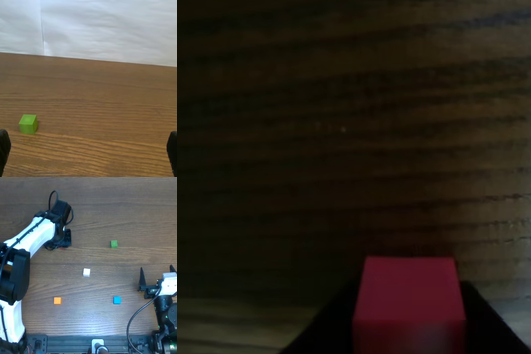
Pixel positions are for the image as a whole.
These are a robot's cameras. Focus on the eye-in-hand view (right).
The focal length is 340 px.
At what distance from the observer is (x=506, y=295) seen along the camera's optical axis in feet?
0.314

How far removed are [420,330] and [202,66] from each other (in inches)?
3.21

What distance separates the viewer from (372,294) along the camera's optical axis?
0.269 feet

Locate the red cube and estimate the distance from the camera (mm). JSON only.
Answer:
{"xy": [409, 289], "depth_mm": 83}

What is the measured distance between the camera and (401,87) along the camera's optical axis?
82mm

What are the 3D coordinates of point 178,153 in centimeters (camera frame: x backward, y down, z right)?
(-9.6, -0.6, -4.6)

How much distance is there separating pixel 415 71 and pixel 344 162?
0.030 metres

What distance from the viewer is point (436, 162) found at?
0.086 meters

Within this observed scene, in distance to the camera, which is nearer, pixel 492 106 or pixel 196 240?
pixel 492 106

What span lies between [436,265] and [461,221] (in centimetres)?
1.4

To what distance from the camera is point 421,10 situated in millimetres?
76

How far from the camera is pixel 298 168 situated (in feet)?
0.304

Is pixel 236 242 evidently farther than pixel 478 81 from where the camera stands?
Yes

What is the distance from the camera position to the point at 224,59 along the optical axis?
0.285 ft

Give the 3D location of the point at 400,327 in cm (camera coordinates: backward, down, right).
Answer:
(-7.4, 3.3, 1.1)

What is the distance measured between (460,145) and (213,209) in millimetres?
70

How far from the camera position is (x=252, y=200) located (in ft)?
0.320
